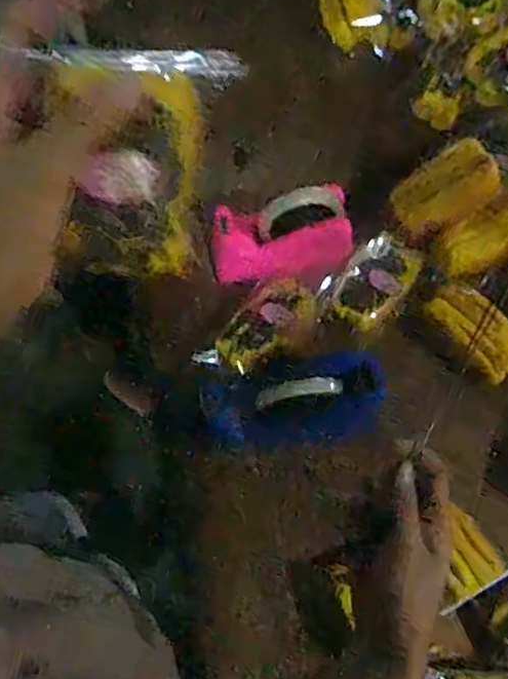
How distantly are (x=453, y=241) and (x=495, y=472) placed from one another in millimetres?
248

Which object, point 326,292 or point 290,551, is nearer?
point 290,551

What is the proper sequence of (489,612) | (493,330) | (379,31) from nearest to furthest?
1. (489,612)
2. (493,330)
3. (379,31)

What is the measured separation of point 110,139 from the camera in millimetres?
320

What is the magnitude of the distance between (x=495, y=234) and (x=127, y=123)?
0.497 meters

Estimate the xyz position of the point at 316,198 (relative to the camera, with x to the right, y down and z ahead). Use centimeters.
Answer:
(6.4, -14.2, 68.8)

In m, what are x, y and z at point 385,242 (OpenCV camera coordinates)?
(0.144, -0.104, 0.731)

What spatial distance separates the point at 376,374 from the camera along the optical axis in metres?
0.637

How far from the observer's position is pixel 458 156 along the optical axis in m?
0.711

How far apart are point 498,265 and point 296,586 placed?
39.2 centimetres

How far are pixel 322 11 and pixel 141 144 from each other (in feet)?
1.873

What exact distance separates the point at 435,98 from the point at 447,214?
0.520ft

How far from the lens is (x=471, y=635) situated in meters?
0.609

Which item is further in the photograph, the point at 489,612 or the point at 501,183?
the point at 501,183

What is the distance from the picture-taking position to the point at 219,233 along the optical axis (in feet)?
2.311

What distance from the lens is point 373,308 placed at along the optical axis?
0.711m

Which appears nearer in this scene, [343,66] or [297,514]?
[297,514]

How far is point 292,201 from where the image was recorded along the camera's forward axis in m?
0.692

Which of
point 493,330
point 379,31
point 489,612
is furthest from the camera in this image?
point 379,31

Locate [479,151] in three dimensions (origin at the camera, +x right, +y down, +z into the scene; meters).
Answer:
(0.233, -0.191, 0.701)

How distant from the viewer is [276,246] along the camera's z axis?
0.709 meters

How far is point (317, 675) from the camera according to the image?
0.589m

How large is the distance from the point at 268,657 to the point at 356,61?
68.3cm
